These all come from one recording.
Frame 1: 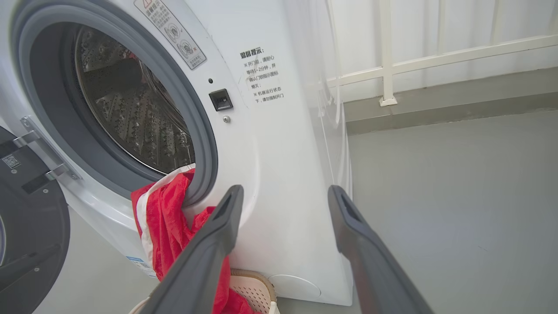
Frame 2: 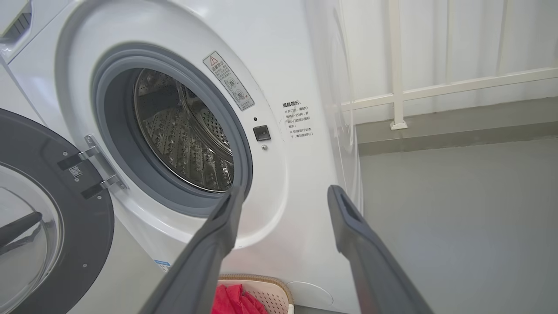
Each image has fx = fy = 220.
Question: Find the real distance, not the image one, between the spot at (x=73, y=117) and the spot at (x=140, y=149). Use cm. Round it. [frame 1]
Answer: Looks like 20cm.

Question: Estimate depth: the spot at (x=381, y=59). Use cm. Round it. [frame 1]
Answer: Roughly 90cm.

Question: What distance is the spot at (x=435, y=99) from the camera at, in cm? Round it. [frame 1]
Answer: Its depth is about 91cm.

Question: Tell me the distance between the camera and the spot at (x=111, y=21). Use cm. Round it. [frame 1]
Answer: Depth: 21cm.

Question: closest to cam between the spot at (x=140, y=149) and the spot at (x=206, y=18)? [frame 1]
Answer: Should be the spot at (x=206, y=18).

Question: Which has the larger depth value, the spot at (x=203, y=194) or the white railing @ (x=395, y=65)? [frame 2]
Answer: It would be the white railing @ (x=395, y=65).

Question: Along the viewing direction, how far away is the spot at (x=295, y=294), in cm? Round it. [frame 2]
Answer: Looks like 47cm.

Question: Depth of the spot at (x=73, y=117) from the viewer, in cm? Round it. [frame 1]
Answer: 38cm from the camera.

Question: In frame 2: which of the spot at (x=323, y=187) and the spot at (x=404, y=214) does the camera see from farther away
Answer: The spot at (x=404, y=214) lies farther out.

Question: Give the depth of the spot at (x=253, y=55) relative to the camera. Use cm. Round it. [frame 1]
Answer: Estimated at 18cm.

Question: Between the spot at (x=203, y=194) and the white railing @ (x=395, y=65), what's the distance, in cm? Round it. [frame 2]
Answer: Roughly 92cm in a straight line.

